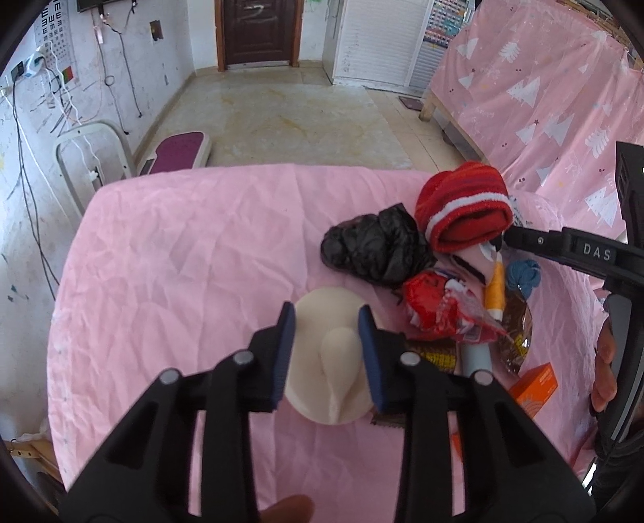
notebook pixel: not in view
